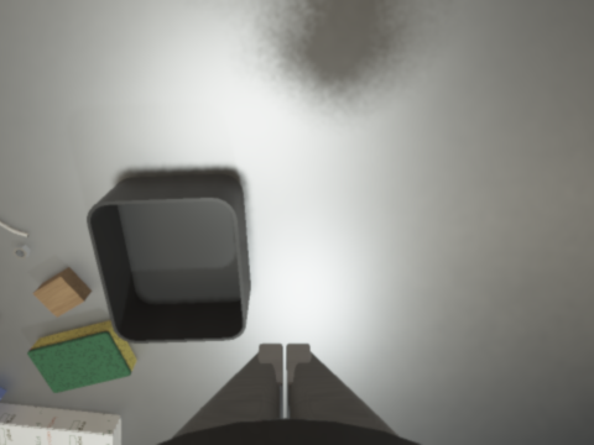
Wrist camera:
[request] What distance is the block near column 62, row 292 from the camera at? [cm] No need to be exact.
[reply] Roughly 43 cm from the viewpoint.
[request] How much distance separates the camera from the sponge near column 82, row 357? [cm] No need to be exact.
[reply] Roughly 46 cm.
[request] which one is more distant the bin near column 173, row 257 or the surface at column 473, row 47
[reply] I'd go with the bin near column 173, row 257.
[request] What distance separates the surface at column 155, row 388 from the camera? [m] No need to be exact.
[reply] Around 0.52 m.
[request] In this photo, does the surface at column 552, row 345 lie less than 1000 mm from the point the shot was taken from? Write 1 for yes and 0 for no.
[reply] 1
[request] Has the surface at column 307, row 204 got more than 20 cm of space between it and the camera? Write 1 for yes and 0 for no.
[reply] 1
